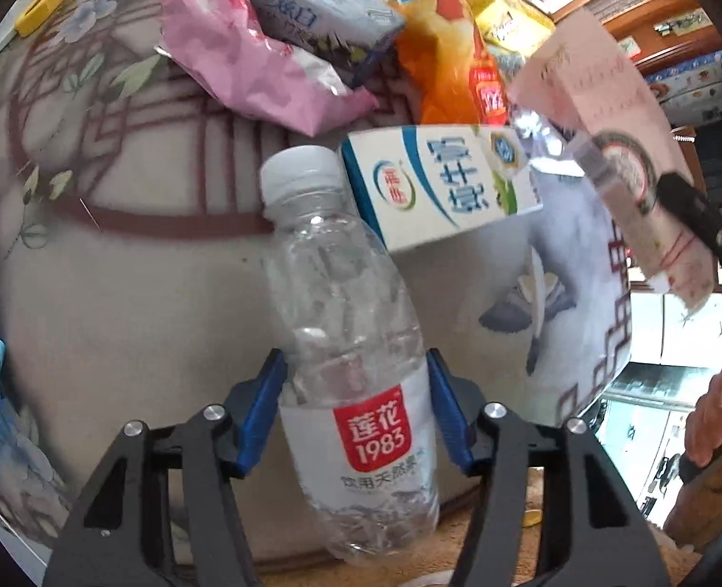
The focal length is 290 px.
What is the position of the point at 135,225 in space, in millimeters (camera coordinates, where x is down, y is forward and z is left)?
(-31, 106, 107)

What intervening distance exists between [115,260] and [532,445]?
0.18 metres

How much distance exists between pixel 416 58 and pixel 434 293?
143mm

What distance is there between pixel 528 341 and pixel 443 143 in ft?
0.52

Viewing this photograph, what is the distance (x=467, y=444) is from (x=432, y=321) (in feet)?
0.32

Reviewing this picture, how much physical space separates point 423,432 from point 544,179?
0.24 m

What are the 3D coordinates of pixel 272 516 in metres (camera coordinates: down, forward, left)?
(0.129, 0.127, 0.050)

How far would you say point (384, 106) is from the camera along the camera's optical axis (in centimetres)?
15.3

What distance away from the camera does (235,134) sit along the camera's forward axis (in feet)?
0.40

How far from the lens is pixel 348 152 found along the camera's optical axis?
10.8cm

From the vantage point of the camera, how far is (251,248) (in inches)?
5.01

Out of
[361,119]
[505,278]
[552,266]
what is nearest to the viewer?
[361,119]

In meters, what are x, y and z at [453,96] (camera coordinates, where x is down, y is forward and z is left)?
(-0.109, 0.131, -0.052)

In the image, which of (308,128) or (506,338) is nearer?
(308,128)

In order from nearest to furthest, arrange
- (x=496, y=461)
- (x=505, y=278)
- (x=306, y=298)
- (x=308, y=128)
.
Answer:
(x=496, y=461), (x=306, y=298), (x=308, y=128), (x=505, y=278)

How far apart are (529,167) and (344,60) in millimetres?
121

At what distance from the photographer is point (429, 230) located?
115mm

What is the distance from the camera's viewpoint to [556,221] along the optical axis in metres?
0.21

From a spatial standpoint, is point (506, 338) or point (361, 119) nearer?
point (361, 119)

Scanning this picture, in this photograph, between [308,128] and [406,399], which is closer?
[406,399]

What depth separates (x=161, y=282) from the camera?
0.11 m

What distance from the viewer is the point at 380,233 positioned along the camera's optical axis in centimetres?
10.9

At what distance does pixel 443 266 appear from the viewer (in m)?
0.17
